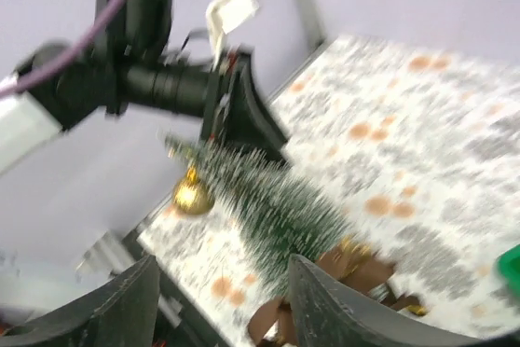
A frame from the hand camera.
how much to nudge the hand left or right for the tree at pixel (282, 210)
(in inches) 2 in to the right
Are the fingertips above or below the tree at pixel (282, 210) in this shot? Below
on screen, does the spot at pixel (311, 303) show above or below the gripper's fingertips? Below
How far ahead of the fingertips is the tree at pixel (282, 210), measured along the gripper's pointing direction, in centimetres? About 11 cm
